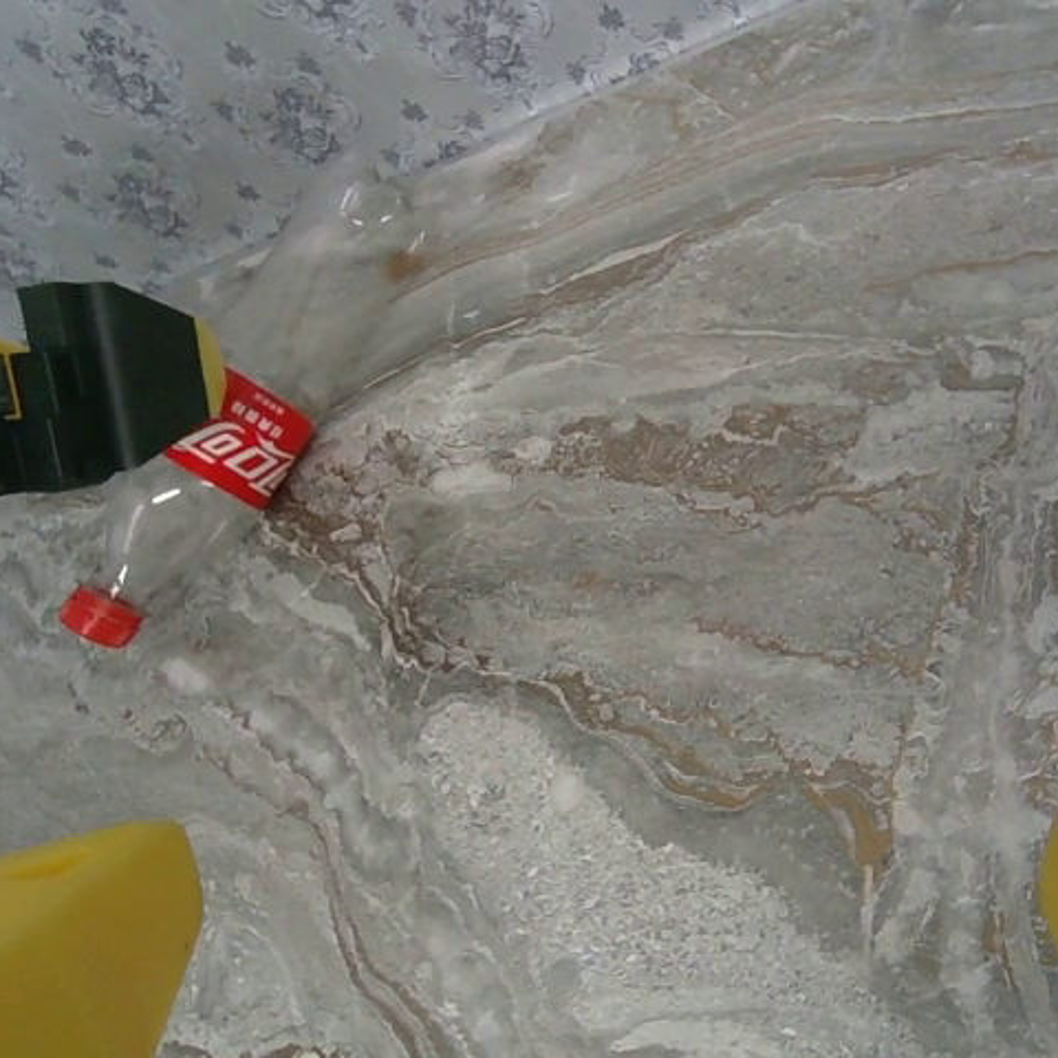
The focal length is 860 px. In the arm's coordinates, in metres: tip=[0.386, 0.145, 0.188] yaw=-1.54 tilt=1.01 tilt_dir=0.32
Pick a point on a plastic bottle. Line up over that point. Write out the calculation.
Plastic bottle: pixel (296, 331)
Spot straight below the gripper: (889, 936)
Error right in the picture ≈ -0.240 m
Error up in the picture ≈ 0.289 m
Picture right, in the arm's axes = (cos(yaw), sin(yaw)) = (cos(-1.54), sin(-1.54)) = (0.031, -1.000)
Picture up, in the arm's axes = (-sin(yaw), cos(yaw)) = (1.000, 0.031)
Move = error right × picture right + error up × picture up = -0.240 × (0.031, -1.000) + 0.289 × (1.000, 0.031) = (0.282, 0.249) m
New position = tip + move = (0.386, 0.145) + (0.282, 0.249) = (0.668, 0.394) m
Length of the move = √(0.282² + 0.249²) = 0.376 m
Lined up already (within 0.02 m)? 0.376 ≥ 0.02, so no
